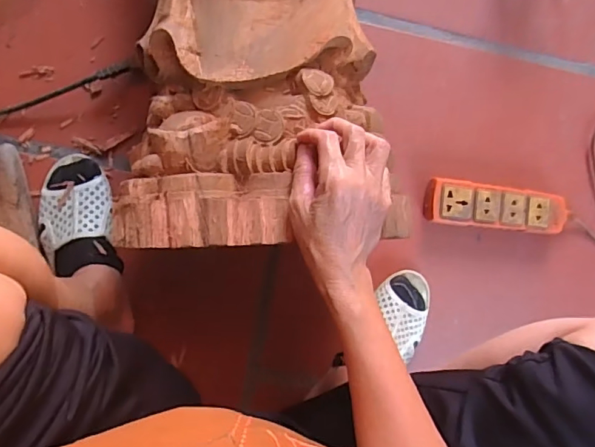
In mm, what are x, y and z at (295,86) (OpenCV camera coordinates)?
(-1, -134, 454)

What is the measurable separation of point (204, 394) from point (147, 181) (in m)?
0.33

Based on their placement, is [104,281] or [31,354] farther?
[104,281]

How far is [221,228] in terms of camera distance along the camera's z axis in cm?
42.8

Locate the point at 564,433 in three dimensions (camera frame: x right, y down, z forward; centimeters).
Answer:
(18.4, 14.2, 33.4)

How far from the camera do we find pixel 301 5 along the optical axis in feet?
1.53

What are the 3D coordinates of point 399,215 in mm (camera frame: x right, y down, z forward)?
(96, -9, 446)

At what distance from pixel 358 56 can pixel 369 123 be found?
0.07 m

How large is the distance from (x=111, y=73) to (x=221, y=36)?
22.8cm

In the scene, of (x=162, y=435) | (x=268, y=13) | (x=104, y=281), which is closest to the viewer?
(x=162, y=435)

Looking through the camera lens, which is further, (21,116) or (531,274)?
(531,274)

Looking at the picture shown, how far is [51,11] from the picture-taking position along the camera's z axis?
602 mm

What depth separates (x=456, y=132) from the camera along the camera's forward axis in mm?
698

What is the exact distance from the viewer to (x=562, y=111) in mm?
707

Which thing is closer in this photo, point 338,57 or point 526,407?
point 526,407

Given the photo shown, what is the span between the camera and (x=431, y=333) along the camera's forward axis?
678 mm

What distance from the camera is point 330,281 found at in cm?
40.3

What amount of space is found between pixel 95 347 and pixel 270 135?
0.756 ft

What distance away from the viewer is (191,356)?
2.140 ft

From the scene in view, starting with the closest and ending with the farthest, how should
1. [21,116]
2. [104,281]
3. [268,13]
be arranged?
[268,13] → [104,281] → [21,116]

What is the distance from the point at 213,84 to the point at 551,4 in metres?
0.57

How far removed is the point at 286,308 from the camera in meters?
0.66

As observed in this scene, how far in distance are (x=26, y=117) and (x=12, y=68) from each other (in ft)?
0.21
